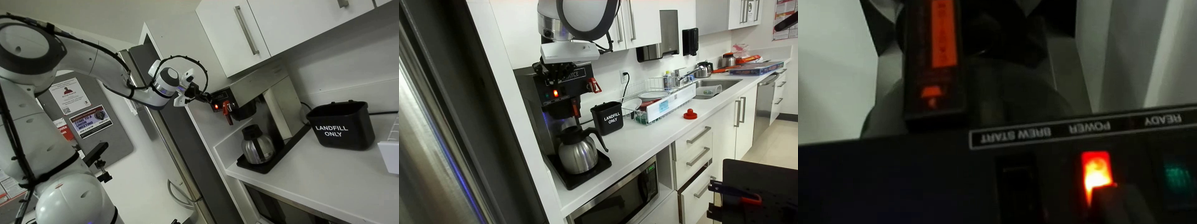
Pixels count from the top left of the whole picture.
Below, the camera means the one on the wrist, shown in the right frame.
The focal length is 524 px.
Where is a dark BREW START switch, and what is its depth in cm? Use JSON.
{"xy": [1021, 192], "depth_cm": 18.6}
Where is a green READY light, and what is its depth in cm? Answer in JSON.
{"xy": [1180, 179], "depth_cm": 18.6}
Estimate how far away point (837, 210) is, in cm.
18.4
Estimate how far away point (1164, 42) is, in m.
0.439
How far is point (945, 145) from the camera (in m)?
0.198
